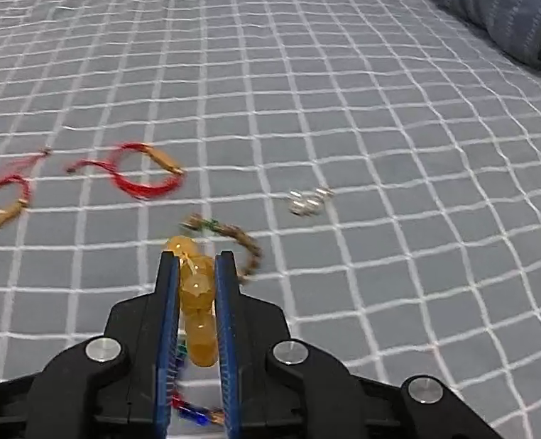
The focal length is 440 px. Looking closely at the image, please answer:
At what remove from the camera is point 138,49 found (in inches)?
20.08

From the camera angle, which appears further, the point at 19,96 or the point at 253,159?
the point at 19,96

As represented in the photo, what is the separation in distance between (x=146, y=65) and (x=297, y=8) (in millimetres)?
277

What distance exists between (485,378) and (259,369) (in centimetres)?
26.0

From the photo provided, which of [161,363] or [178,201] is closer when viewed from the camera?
[161,363]

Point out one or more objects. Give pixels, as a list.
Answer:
- yellow amber bracelet [199,308]

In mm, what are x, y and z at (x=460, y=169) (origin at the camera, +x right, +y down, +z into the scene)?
(183, -42, 389)

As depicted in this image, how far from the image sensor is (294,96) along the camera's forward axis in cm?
45.5

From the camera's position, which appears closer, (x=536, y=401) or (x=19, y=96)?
(x=536, y=401)

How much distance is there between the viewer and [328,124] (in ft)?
1.388

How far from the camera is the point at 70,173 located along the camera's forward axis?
353 mm

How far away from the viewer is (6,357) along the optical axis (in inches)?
9.67

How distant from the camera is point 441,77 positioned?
1.626 feet

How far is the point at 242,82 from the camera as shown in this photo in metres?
0.468

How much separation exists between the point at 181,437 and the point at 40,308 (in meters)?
0.133

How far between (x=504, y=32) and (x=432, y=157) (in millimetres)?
327

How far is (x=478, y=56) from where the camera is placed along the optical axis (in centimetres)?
55.7

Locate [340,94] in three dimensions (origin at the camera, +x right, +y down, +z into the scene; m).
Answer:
(0.079, -0.133, 0.460)
